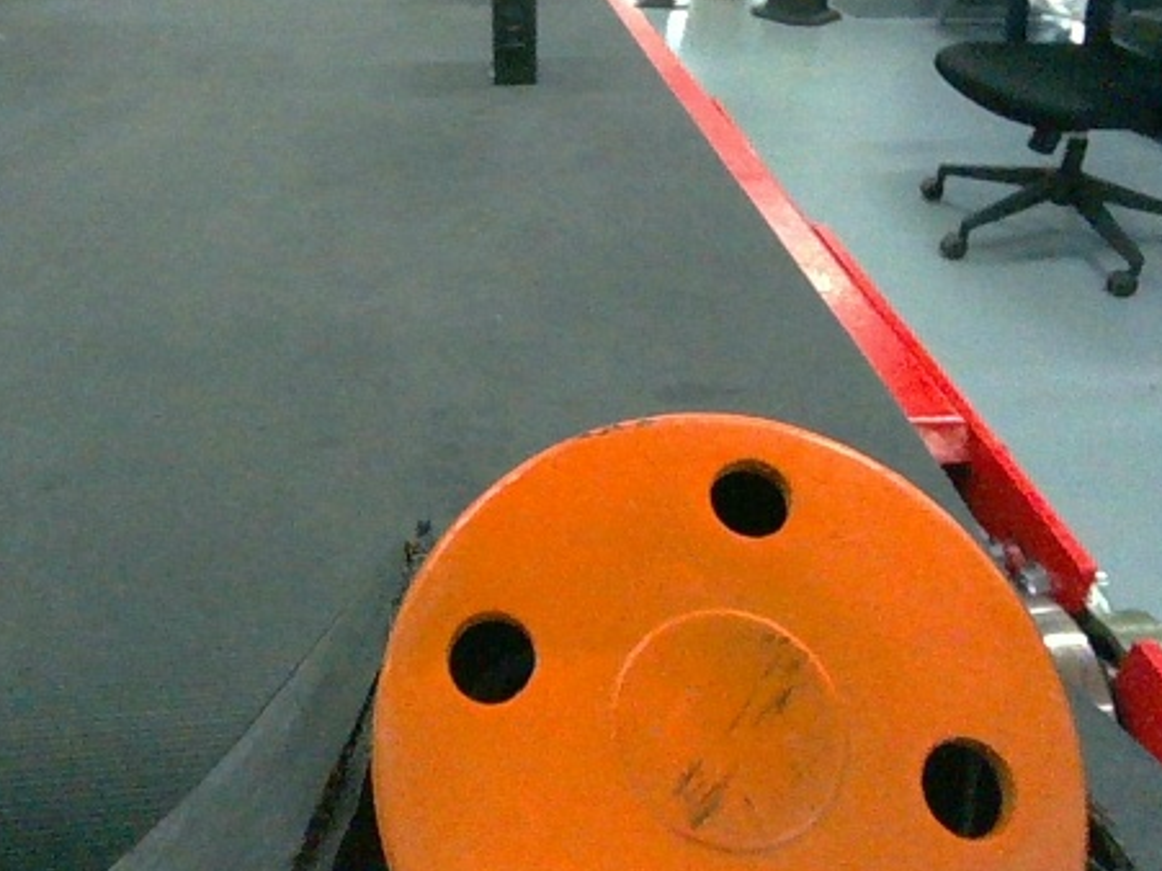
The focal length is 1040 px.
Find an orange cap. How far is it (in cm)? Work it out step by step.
Pixel: (727, 691)
Edges: (382, 673), (1057, 673)
Apparent span = 1057 − 382 = 675 px
Real span ≈ 4.3 cm
Depth = focal length × real span / apparent span = 1040 × 4.3 / 675 = 6.6 cm
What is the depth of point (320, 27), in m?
1.097
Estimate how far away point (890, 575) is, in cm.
6.6
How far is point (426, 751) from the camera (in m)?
0.065
